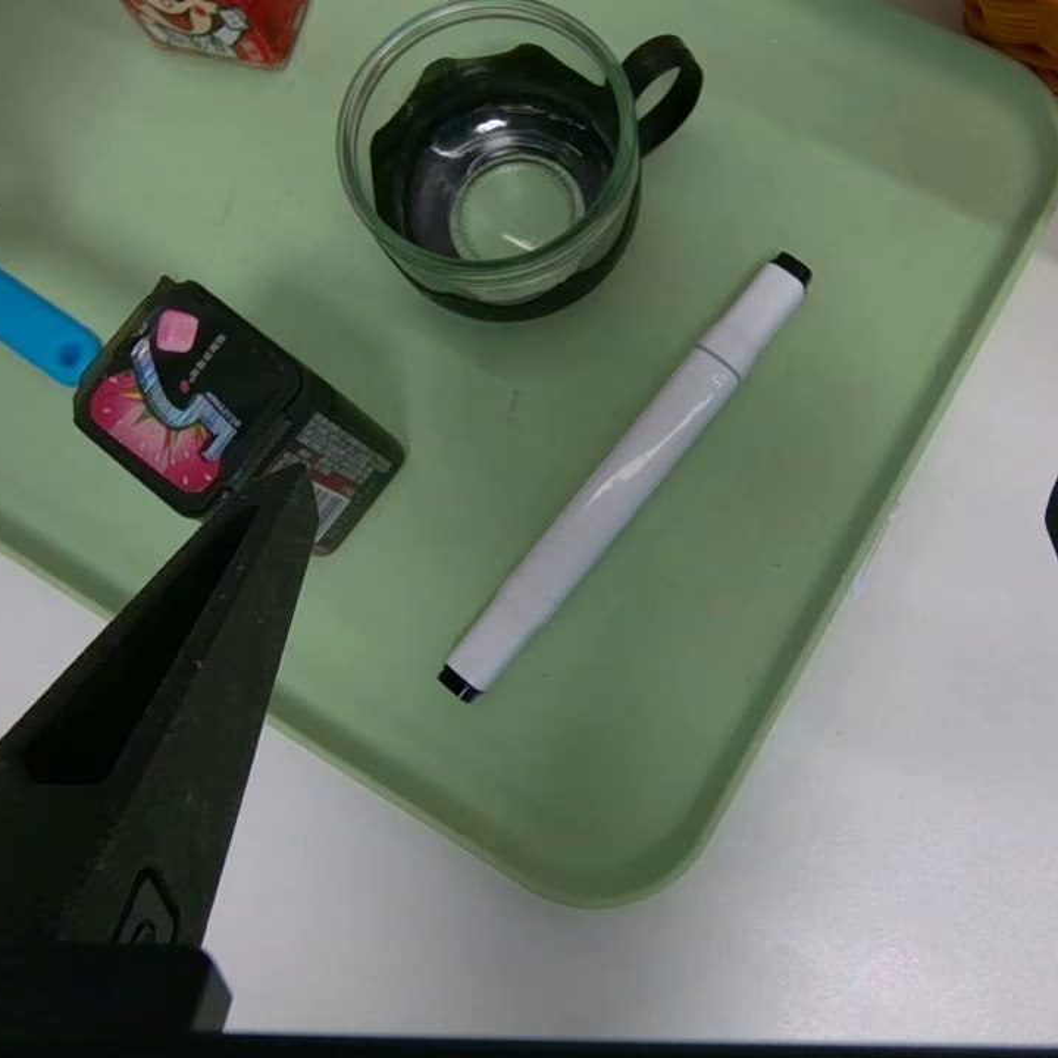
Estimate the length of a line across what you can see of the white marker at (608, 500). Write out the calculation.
Real span ≈ 15.3 cm
Edges: (453, 693), (800, 263)
Apparent span = √((800 - 453)² + (693 - 263)²) = 553 px
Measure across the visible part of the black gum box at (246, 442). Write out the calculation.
Real span ≈ 7.9 cm
Edges: (112, 337), (353, 526)
Apparent span = √((353 - 112)² + (526 - 337)²) = 306 px
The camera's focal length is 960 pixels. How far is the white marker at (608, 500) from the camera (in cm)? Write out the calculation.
Distance = focal length · real span / apparent span = 960 · 15.3 / 553 = 26.6 cm
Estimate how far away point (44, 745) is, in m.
0.074
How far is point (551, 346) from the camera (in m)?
0.283
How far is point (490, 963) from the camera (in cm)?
26.2
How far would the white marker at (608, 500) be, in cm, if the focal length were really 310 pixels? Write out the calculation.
Distance = focal length · real span / apparent span = 310 · 15.3 / 553 = 8.6 cm
